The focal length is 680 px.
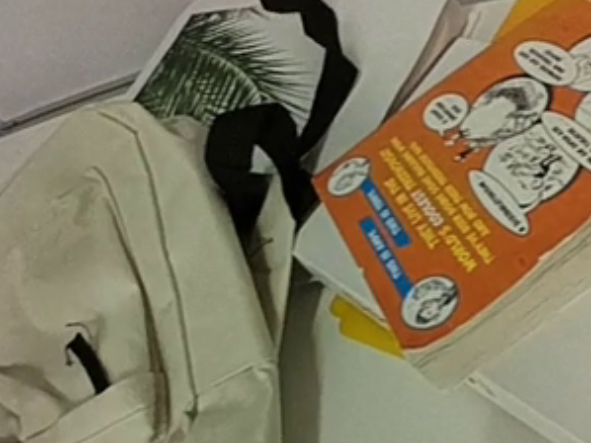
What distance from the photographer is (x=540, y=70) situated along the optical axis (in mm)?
285

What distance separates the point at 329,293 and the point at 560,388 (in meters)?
0.176

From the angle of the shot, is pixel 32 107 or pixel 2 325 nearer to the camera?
pixel 2 325

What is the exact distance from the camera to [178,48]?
21.89 inches

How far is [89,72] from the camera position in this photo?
2.368 feet

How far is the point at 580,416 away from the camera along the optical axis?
0.210 metres

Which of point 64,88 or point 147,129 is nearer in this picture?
point 147,129

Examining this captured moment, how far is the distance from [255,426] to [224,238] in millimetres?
99

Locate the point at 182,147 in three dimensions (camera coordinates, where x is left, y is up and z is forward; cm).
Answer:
(6.3, 4.2, 37.6)

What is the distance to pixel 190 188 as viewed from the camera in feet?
1.210

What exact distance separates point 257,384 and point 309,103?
0.183m

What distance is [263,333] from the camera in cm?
32.7

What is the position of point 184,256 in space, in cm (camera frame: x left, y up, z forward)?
(6.1, -1.8, 37.1)

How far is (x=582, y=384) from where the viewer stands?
0.216 metres

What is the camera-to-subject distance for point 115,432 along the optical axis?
348mm

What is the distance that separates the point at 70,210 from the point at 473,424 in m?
0.278

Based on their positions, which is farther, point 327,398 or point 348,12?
point 348,12
